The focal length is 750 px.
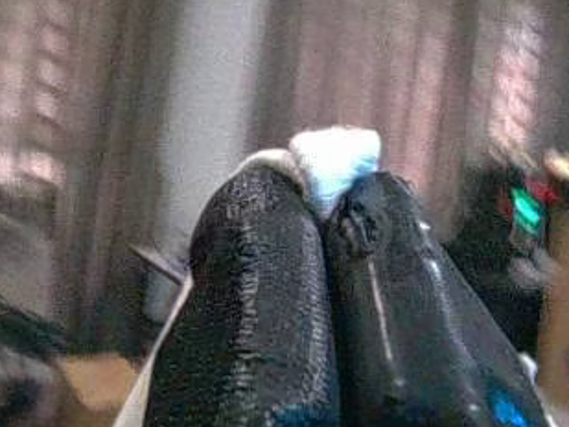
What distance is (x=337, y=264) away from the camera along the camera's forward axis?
7.7cm

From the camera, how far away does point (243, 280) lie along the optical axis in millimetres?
69

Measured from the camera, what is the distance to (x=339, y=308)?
72 mm

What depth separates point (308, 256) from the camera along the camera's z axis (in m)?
0.074

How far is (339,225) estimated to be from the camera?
8.2cm

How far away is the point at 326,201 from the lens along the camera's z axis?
0.278 feet

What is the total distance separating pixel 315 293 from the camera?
0.229 ft

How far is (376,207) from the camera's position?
3.25 inches

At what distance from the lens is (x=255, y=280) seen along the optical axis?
0.225ft
